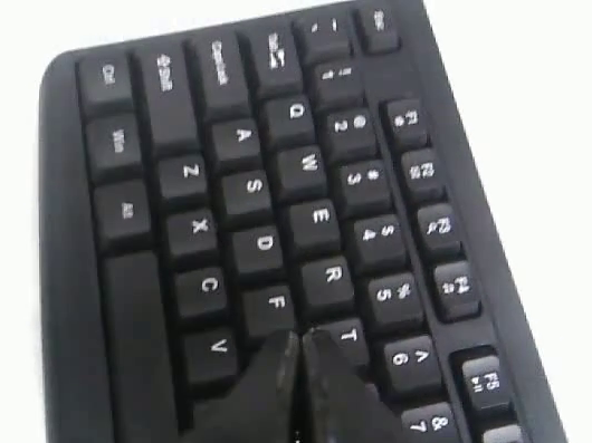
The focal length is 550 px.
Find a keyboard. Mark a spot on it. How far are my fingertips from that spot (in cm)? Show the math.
Where the fingertips would meet: pixel (300, 399), depth: about 12.0 cm
Keyboard: pixel (257, 177), depth: about 17.5 cm
Forward = object depth - fingertip depth = 17.5 - 12.0 = 5.5 cm
Right of the fingertips: about -1.3 cm
Down from the fingertips: about -5.5 cm
Total distance = sqrt(forward^2 + right^2 + down^2) = sqrt(5.5^2 + (-1.3)^2 + (-5.5)^2) = 7.9 cm
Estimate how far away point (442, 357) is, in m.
0.162
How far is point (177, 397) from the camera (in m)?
0.157
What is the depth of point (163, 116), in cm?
18.1
